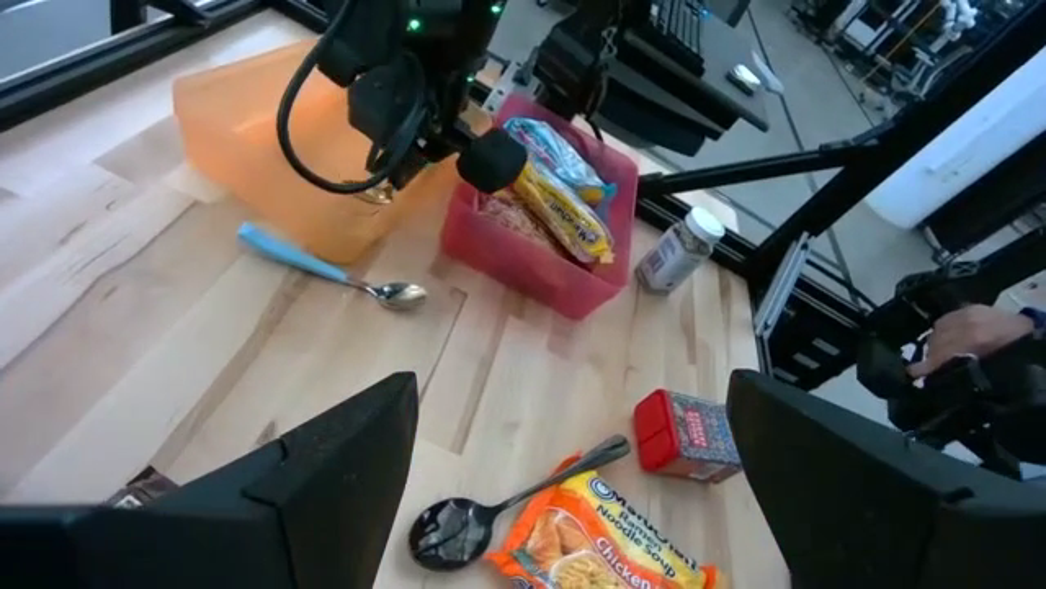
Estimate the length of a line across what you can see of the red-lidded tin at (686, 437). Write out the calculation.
Real size ≈ 6.9 cm
Edge pixels: (680, 475), (694, 398)
Apparent size = √((694 − 680)² + (475 − 398)²) = 78 px
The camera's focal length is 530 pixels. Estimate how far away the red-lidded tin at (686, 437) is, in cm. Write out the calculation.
Depth = focal length × real size ÷ apparent size = 530 × 6.9 ÷ 78 = 46.9 cm
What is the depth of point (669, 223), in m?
0.727
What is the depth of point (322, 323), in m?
0.410
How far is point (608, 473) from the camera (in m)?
0.445
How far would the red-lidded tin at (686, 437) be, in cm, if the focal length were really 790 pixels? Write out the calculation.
Depth = focal length × real size ÷ apparent size = 790 × 6.9 ÷ 78 = 69.9 cm
